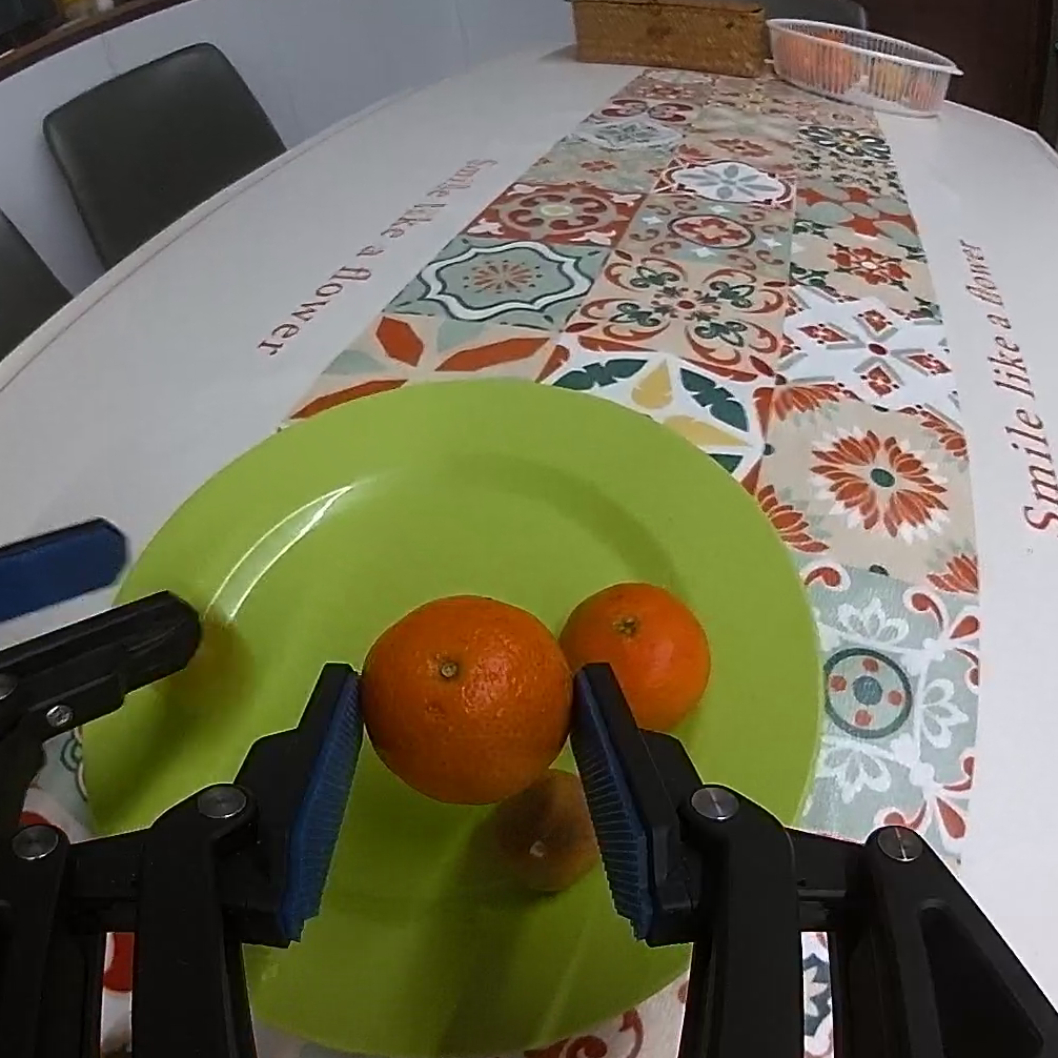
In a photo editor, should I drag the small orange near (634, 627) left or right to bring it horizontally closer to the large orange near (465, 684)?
Left.
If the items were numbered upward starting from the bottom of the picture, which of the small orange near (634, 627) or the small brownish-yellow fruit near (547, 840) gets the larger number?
The small orange.
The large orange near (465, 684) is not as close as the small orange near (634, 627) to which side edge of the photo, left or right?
Right.
